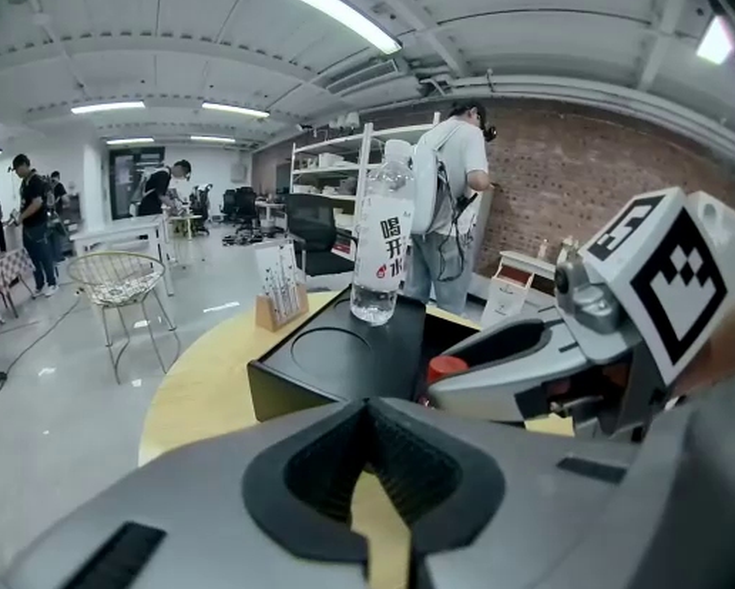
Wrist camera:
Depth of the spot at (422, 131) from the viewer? 2.00 m
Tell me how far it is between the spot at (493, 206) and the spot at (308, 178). 3.38 m
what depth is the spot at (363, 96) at 2.52 m
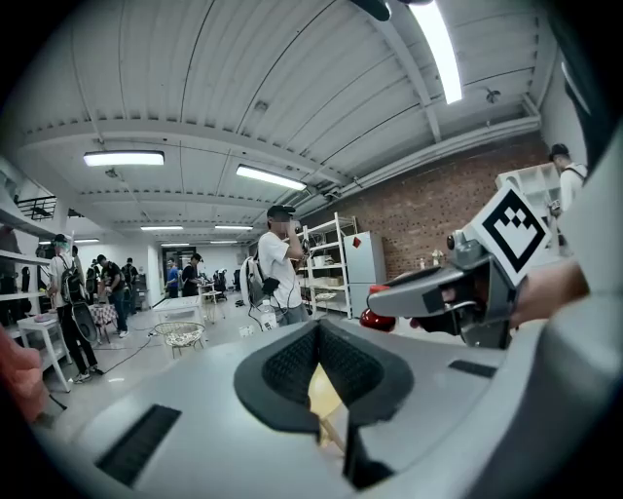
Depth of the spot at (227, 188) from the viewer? 2.90 m
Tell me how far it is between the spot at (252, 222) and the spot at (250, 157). 3.31 m
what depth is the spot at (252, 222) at 5.14 m
